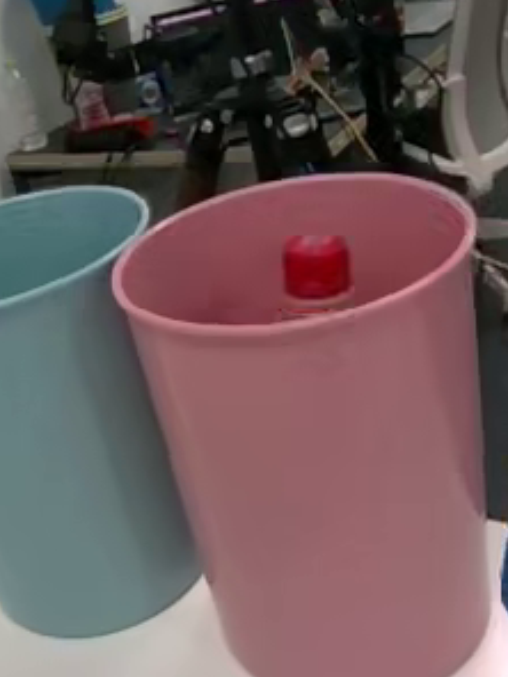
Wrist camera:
[request] From where the camera stands, is the spot at (445,138) or the spot at (218,520) closer?
[reply] Of the spot at (445,138) and the spot at (218,520), the camera is closer to the spot at (218,520).
[request] Quick check: how far is the spot at (383,579) from the spot at (218,520)? Report lengths in inches. Roughly is fine.
[reply] As the crow flies, the spot at (383,579) to the spot at (218,520) is 3 inches.
[request] How far from the camera would you say the spot at (355,348) is? Report lengths in inches. Roughly is fine.
[reply] From the lens, the spot at (355,348) is about 14 inches away.
